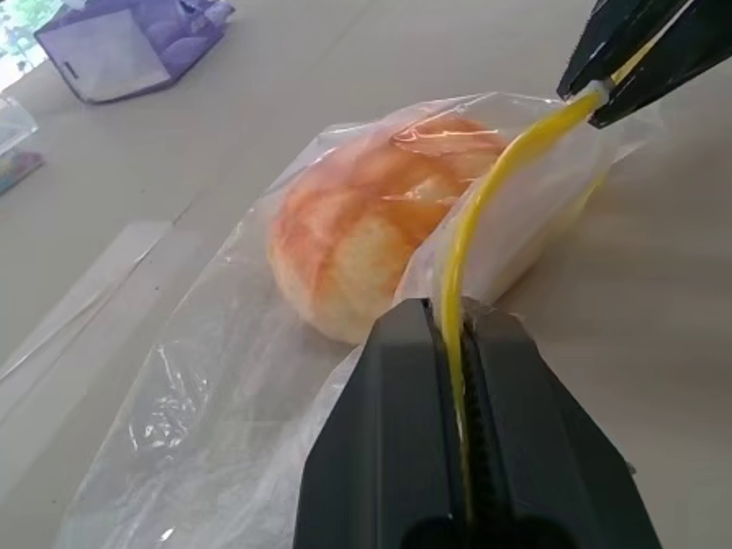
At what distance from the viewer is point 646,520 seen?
61 millimetres

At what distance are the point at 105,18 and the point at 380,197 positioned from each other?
0.336m

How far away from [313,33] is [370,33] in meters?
0.057

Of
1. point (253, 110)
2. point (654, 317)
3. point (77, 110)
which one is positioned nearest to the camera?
point (654, 317)

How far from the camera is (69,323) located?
273 mm

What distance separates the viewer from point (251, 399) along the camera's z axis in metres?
0.199

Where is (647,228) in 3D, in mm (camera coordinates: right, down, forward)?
(87, -14, 197)

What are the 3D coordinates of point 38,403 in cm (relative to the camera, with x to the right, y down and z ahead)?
(-12.1, 4.8, 23.9)

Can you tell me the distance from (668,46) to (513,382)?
0.354 feet

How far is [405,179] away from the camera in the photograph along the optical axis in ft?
0.658

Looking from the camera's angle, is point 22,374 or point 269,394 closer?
point 269,394

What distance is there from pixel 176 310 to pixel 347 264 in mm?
92

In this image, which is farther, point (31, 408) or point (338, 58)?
point (338, 58)

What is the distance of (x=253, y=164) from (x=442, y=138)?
0.465 feet

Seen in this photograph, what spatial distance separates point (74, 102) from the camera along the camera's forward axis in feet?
1.706

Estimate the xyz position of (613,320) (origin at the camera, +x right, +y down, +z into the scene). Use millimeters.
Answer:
(67, 13, 175)

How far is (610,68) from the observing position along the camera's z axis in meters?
0.149

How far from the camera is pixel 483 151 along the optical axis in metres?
0.204

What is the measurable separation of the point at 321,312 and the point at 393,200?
0.040 m

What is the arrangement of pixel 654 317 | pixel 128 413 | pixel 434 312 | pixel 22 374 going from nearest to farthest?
pixel 434 312, pixel 654 317, pixel 128 413, pixel 22 374

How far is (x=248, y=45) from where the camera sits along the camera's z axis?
48.1 centimetres

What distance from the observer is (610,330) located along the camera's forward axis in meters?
0.173

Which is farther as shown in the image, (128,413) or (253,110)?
(253,110)
